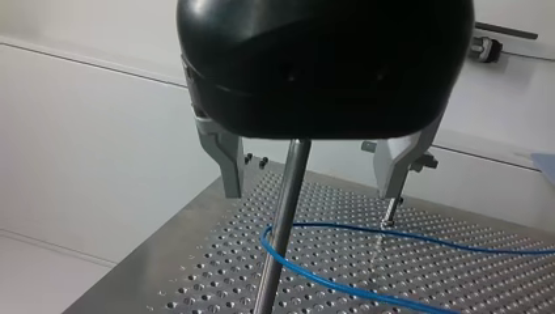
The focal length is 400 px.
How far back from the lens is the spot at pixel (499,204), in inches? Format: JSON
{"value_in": 43.9}
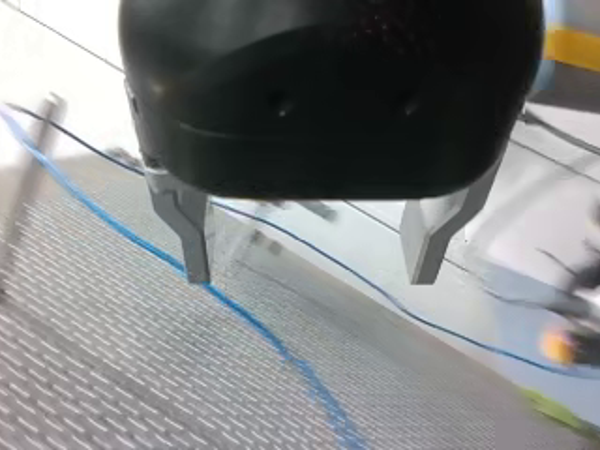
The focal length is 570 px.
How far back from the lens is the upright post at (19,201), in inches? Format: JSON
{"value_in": 15.1}
